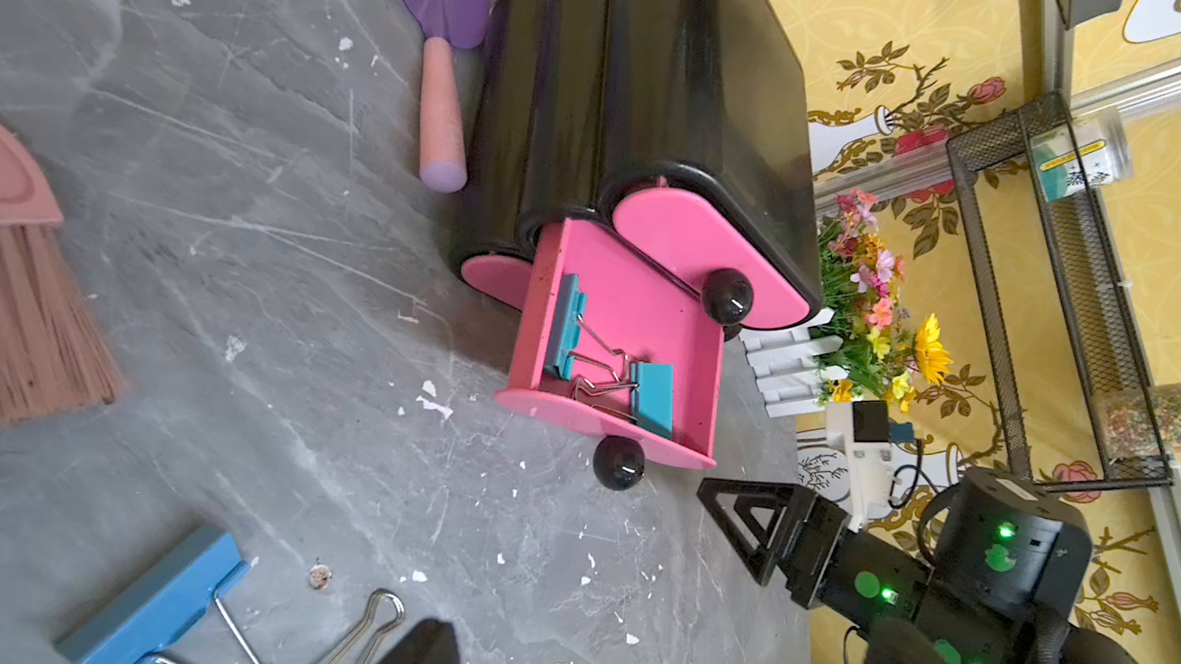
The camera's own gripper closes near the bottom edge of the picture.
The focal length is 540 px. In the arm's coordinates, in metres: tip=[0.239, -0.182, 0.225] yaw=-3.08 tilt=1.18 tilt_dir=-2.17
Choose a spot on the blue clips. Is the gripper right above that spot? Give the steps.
Blue clips: at (150, 611)
Where the gripper would land: (198, 599)
Error right in the image ≈ -0.014 m
Error up in the image ≈ -0.003 m
Image right, in the arm's axes = (cos(yaw), sin(yaw)) = (cos(-3.08), sin(-3.08)) = (-0.998, -0.062)
Image up, in the arm's axes = (-sin(yaw), cos(yaw)) = (0.062, -0.998)
Move = error right × image right + error up × image up = -0.014 × (-0.998, -0.062) + (-0.003) × (0.062, -0.998) = (0.014, 0.004) m
New position = tip + move = (0.239, -0.182) + (0.014, 0.004) = (0.253, -0.178) m
Distance to move = √(0.014² + 0.004²) = 0.015 m
Lined up (within 0.02 m)? 0.015 < 0.02, so yes
